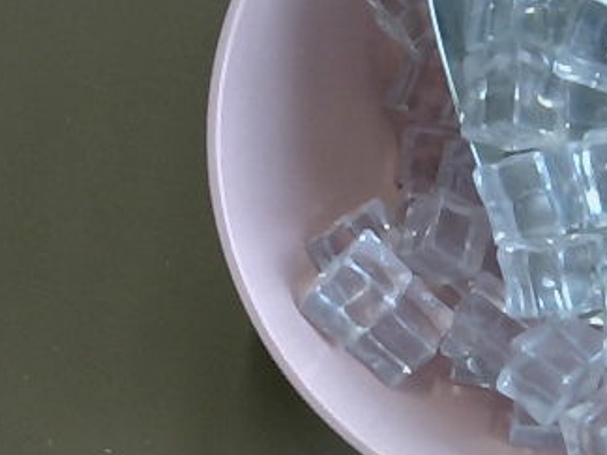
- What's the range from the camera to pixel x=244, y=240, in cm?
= 23.4
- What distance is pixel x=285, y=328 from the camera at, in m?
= 0.234
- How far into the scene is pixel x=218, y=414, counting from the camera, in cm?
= 32.8
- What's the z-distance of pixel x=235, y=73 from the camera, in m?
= 0.235
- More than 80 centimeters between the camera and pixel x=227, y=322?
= No.
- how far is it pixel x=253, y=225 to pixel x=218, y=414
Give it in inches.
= 4.4
